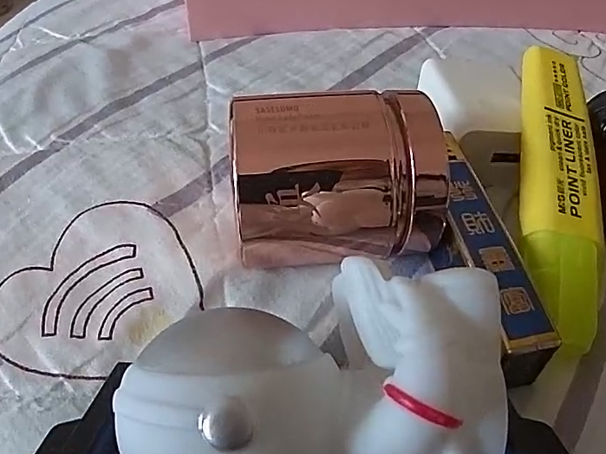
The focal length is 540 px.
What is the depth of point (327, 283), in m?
0.14
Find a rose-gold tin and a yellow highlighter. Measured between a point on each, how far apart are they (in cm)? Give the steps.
Rose-gold tin: pixel (335, 175), depth: about 12.4 cm
Yellow highlighter: pixel (561, 210), depth: about 13.2 cm
Offset across the image: about 6.3 cm
Depth offset = 13.2 - 12.4 = 0.8 cm
Distance = sqrt(offset across the image^2 + depth offset^2) = sqrt(6.3^2 + 0.8^2) = 6.4 cm
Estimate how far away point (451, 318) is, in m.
0.09
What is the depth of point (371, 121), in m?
0.12
